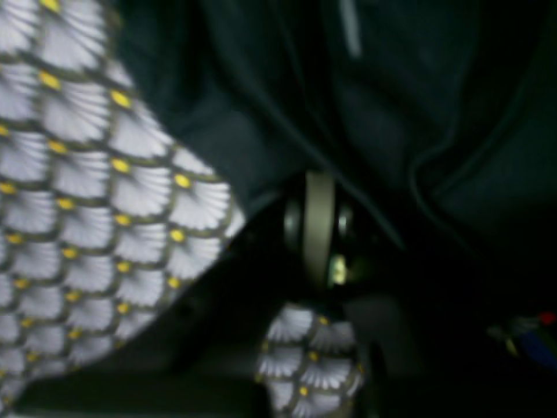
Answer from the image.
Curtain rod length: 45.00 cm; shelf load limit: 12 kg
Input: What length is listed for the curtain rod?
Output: 45.00 cm
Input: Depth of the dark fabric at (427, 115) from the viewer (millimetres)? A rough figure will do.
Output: 103 millimeters
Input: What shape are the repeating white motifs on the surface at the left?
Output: They are shaped like fans or scallops.
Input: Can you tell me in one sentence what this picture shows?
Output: A blurry close-up shows dark, greenish-black fabric bunched up over a pale surface with a repeating pattern and yellow dots, with dark gripper parts in the foreground.
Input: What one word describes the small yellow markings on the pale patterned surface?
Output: Dots
